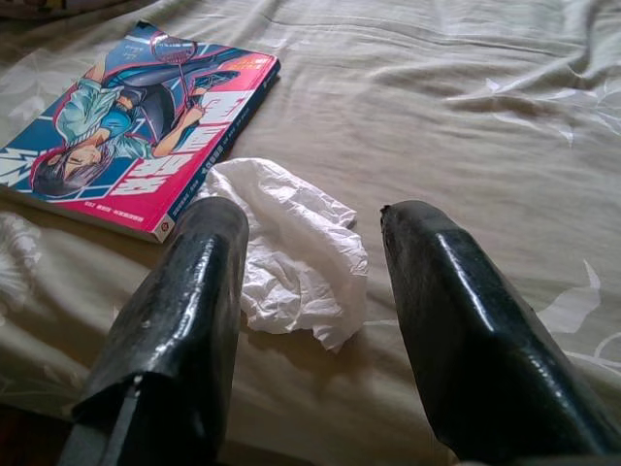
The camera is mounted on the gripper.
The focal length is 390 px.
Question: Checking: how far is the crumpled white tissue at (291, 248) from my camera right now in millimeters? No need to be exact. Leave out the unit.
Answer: 237

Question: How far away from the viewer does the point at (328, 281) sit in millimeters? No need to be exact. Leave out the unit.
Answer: 223

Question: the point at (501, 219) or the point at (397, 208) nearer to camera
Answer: point at (397, 208)

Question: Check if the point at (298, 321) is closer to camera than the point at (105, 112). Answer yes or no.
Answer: Yes.

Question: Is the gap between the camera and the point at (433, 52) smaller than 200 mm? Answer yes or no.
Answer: No.

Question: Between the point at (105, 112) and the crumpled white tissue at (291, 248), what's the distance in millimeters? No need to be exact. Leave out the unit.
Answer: 207

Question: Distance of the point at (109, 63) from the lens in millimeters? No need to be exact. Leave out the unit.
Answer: 349

